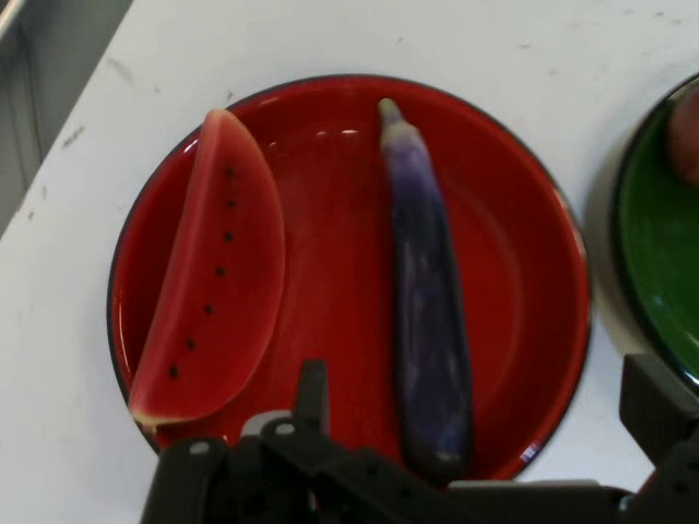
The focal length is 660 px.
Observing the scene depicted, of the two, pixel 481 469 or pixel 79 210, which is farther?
pixel 79 210

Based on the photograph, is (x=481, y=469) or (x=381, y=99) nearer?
(x=481, y=469)

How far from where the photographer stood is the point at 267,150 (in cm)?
39.0

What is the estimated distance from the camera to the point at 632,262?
0.336 meters

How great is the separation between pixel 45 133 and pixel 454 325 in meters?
0.505

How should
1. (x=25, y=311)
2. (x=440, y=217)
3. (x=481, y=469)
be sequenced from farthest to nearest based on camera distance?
(x=25, y=311), (x=440, y=217), (x=481, y=469)

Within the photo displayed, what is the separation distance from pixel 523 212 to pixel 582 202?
0.046 m

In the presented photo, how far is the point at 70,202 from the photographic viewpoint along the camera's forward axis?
0.398 metres

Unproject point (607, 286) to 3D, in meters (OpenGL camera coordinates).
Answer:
(0.139, -0.014, -0.360)

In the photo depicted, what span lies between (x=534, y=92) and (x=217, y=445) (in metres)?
0.337

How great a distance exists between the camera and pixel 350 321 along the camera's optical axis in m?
0.361

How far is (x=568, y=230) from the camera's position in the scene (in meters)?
0.333

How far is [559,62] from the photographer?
1.331 ft

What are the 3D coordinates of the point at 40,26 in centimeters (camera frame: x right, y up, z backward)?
(-30.1, 22.9, -64.9)

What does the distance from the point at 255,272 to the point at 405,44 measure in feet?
0.604

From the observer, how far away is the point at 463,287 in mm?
360

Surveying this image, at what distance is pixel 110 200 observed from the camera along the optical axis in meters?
0.397

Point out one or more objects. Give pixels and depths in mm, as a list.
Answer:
- eggplant (426, 296): 326 mm
- watermelon slice (212, 285): 307 mm
- red plate (514, 229): 359 mm
